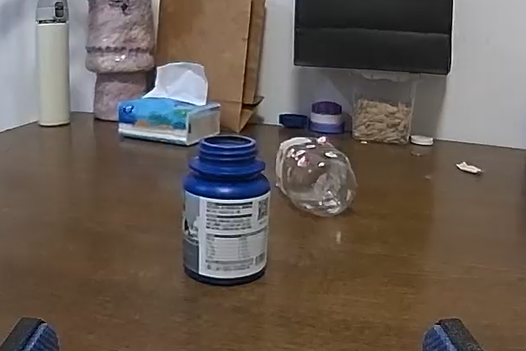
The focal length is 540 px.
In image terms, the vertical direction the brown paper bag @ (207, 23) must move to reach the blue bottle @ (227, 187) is down.
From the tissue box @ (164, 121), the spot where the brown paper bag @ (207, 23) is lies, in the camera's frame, 57 millimetres right, 189 millimetres up and 124 millimetres forward.
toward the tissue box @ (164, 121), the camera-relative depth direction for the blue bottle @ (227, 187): farther
